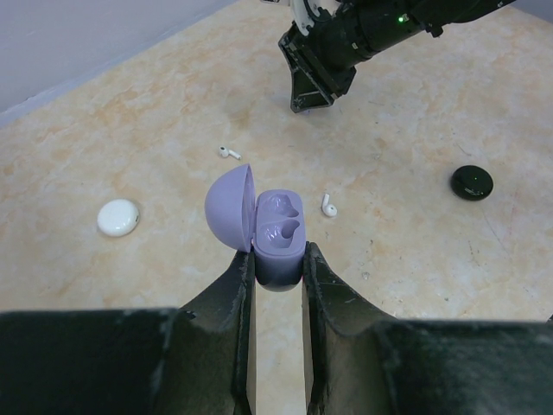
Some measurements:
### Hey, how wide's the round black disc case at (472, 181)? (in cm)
approx. 4.8 cm

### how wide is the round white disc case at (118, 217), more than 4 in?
no

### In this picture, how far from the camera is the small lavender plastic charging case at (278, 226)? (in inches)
approx. 5.3 in

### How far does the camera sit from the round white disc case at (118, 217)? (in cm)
approx. 41.1 cm

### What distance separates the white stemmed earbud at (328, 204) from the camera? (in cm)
approx. 42.7 cm

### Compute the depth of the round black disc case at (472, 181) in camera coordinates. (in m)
approx. 0.417 m

